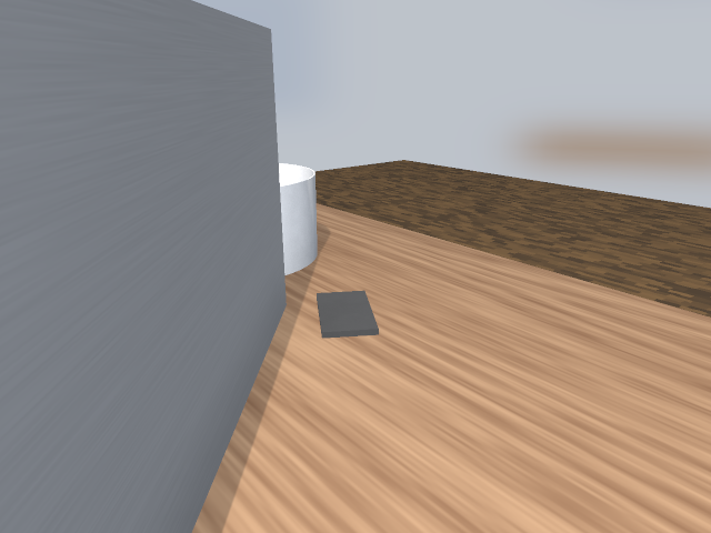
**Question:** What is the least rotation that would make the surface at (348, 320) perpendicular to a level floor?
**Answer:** Roughly 90 deg.

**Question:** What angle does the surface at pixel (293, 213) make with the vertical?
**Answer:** Roughly 0 deg.

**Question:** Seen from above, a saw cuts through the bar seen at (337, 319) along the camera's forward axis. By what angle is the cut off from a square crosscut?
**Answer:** Roughly 84 deg.

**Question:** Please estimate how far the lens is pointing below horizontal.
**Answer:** Roughly 18 deg.

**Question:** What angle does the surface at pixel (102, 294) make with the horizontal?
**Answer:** Roughly 90 deg.

